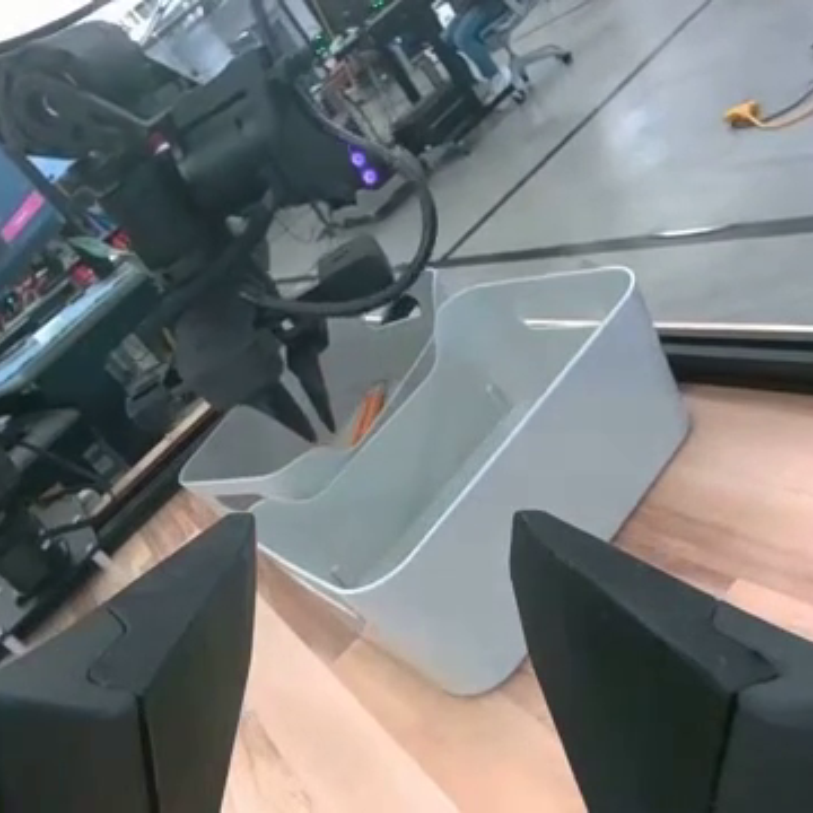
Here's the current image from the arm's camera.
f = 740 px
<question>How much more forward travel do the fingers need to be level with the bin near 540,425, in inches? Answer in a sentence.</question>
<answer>In the pointing direction, the distance still to close between the jaws and the bin near 540,425 is 7.2 inches.</answer>
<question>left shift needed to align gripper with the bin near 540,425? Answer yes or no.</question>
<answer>No.</answer>
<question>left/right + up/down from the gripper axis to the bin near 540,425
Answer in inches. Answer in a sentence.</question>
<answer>Aligning the claw with the bin near 540,425 in the tool frame takes 3.2 inches right and 2.2 inches down.</answer>
